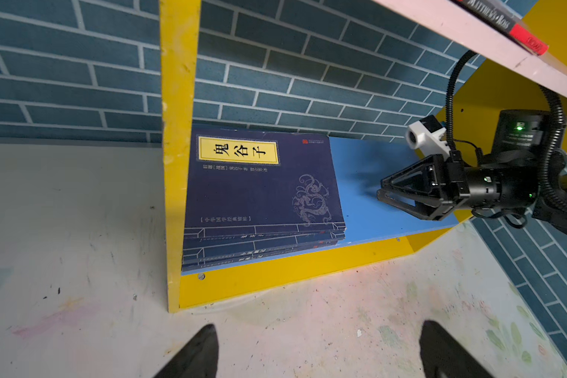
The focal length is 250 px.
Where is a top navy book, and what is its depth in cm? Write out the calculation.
Location: (262, 178)
Endpoints: (264, 132), (264, 233)
Size in pixels = 233 − 132 = 101 px
Actual size ≈ 12.3 cm
Depth = focal length × actual size / size in pixels = 250 × 12.3 / 101 = 30.4 cm
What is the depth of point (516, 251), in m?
0.744
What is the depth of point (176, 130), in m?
0.122
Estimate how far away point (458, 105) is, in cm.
49.7
